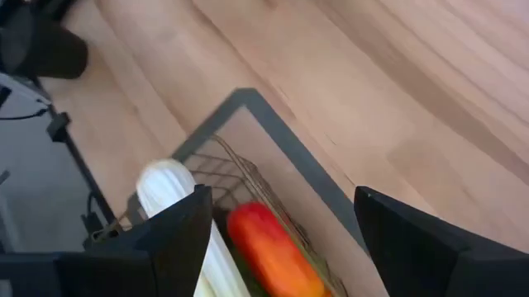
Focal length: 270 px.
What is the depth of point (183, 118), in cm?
40.5
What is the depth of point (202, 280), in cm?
21.1
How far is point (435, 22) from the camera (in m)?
0.293
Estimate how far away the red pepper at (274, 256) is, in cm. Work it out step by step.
Actual size: about 4.5 cm
Endpoints: (254, 272), (293, 243)
Size in the image = sqrt((293 - 254)^2 + (272 - 243)^2) = 49 px
Depth = focal length * actual size / size in the image = 270 * 4.5 / 49 = 24.8 cm
